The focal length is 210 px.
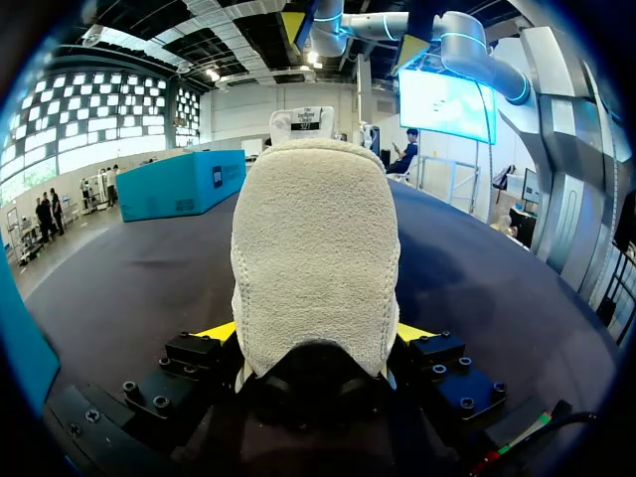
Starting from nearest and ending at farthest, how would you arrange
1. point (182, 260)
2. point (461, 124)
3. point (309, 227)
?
point (309, 227)
point (182, 260)
point (461, 124)

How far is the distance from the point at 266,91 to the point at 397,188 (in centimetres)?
687.0

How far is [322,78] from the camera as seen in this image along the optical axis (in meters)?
5.054

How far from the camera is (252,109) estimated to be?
5591 millimetres

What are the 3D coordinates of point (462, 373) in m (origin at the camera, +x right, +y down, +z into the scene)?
(0.049, 0.043, 0.047)

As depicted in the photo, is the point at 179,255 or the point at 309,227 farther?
the point at 179,255

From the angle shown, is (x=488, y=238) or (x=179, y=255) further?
(x=488, y=238)

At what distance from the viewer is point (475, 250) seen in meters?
0.254

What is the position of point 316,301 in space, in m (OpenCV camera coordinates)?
(0.000, 0.018, 0.063)

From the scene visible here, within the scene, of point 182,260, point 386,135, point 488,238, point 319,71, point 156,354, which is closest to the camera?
point 156,354

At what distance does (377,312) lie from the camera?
6.5cm

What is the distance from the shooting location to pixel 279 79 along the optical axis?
5.062 meters

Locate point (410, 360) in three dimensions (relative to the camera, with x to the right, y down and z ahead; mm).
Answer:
(36, 44, 65)

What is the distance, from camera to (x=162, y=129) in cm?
426.8

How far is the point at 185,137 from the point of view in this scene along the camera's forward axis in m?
5.117

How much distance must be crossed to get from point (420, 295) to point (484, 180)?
3.512m

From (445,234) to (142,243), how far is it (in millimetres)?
532

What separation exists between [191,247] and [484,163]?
11.949ft

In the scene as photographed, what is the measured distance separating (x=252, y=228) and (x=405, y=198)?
0.569 meters

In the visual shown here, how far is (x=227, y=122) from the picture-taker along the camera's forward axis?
567.2 centimetres

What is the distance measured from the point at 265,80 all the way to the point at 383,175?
7.257 m

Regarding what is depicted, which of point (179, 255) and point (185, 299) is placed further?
point (179, 255)

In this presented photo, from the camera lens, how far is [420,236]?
30.2cm
